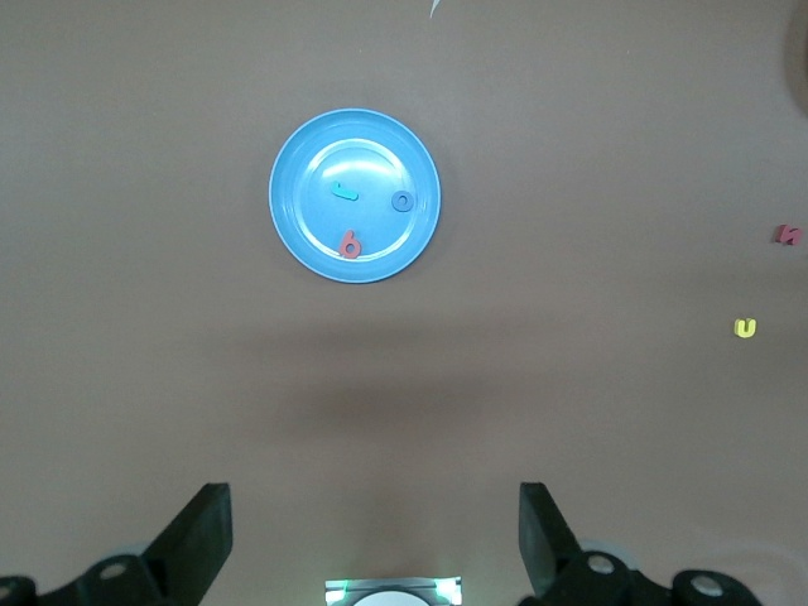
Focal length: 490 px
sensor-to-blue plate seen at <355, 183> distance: 578 millimetres
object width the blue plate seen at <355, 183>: 196 millimetres
